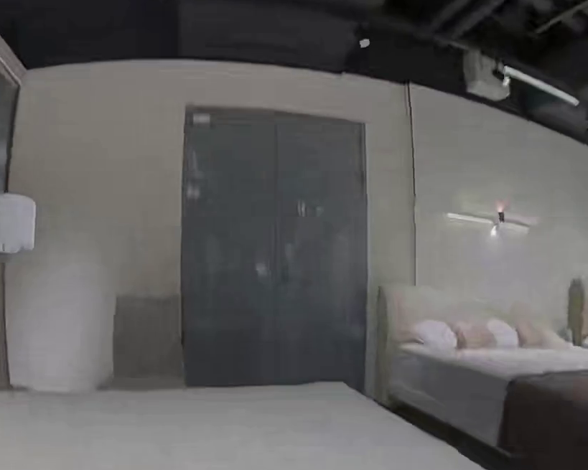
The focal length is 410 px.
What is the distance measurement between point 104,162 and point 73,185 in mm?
285

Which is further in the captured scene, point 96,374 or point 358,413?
point 96,374

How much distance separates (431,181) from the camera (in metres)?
3.505

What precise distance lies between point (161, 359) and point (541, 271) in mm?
3643

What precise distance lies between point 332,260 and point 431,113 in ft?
5.586

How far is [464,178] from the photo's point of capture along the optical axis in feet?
11.811

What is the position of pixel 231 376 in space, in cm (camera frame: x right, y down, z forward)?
(-46.9, 104.2, 288.7)

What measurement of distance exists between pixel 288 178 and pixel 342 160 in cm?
47.9

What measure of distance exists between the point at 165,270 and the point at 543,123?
4174mm

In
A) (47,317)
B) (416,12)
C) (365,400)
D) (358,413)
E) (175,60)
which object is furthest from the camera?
(416,12)

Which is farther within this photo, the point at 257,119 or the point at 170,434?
the point at 257,119

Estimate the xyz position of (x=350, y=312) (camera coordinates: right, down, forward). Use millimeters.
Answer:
(446, 603, 3180)

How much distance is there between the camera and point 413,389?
2.566 metres

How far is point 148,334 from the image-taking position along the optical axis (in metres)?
2.051

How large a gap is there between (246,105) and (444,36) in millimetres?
1594

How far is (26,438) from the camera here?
73.9 centimetres

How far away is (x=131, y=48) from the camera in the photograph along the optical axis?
10.137 ft

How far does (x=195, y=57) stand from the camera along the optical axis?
125.70 inches

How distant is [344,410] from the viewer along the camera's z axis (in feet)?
3.574

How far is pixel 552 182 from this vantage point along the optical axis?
3908mm

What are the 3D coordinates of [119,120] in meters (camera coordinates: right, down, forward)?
(-1.306, -0.955, 2.971)

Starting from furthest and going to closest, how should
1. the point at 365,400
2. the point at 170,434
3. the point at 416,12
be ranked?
the point at 416,12
the point at 365,400
the point at 170,434

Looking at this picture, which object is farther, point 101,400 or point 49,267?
point 49,267
